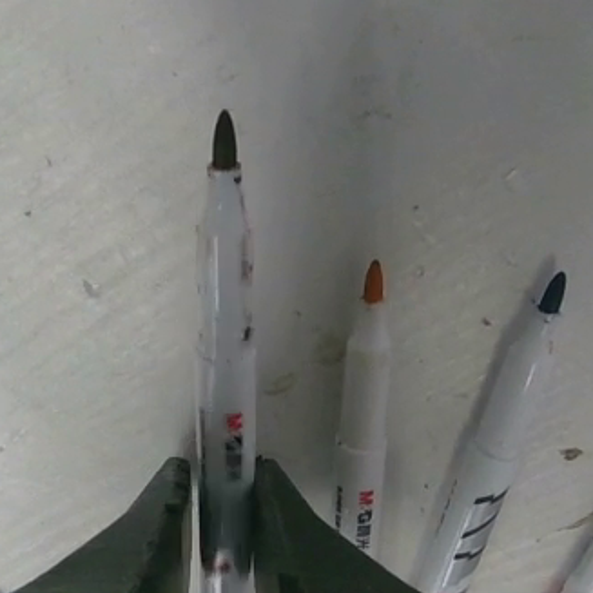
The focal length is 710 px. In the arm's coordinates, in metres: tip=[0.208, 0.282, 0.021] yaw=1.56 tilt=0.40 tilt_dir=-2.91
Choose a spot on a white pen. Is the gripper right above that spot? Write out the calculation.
White pen: pixel (490, 461)
Going straight down, the gripper lands at: (222, 473)
Error right in the image ≈ 0.052 m
Error up in the image ≈ 0.010 m
Image right, in the arm's axes = (cos(yaw), sin(yaw)) = (cos(1.56), sin(1.56)) = (0.011, 1.000)
Image up, in the arm's axes = (-sin(yaw), cos(yaw)) = (-1.000, 0.011)
Move = error right × image right + error up × image up = 0.052 × (0.011, 1.000) + 0.010 × (-1.000, 0.011) = (-0.009, 0.052) m
Target = tip + move = (0.208, 0.282) + (-0.009, 0.052) = (0.199, 0.334) m
Length of the move = √((-0.009)² + 0.052²) = 0.053 m
Lined up (within 0.02 m)? 0.053 ≥ 0.02, so no
